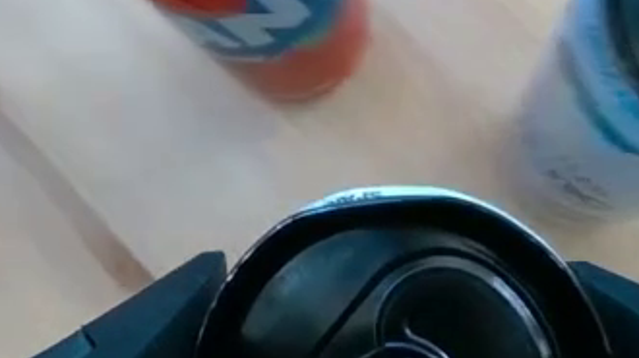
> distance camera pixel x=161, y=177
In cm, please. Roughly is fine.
About 28 cm
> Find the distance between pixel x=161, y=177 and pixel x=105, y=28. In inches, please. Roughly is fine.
About 3 in
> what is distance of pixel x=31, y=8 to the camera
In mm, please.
About 307 mm
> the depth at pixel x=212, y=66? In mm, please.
About 284 mm
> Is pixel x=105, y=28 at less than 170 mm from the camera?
No
